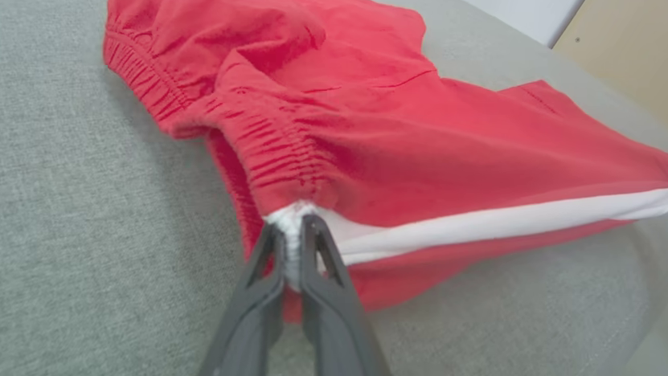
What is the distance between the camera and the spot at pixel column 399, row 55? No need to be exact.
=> The camera is 34 cm from the spot at pixel column 399, row 55.
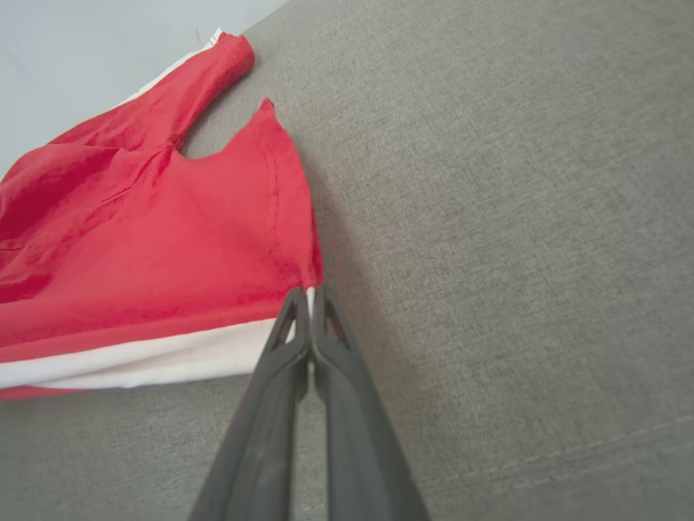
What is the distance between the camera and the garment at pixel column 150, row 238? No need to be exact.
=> The camera is 22 cm from the garment at pixel column 150, row 238.
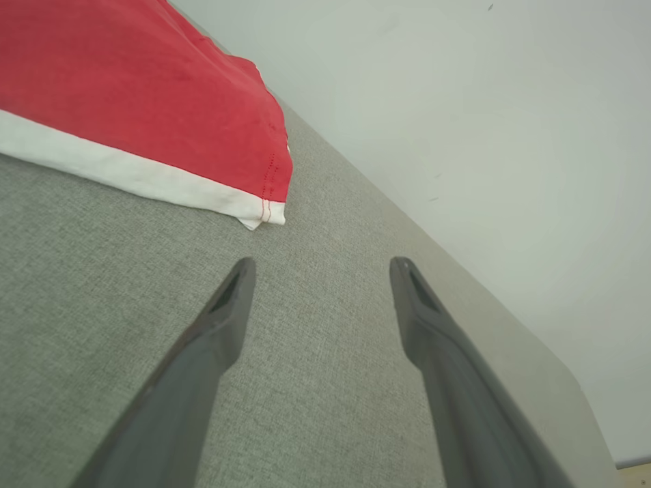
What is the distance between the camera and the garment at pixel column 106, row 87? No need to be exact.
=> The camera is 17 cm from the garment at pixel column 106, row 87.
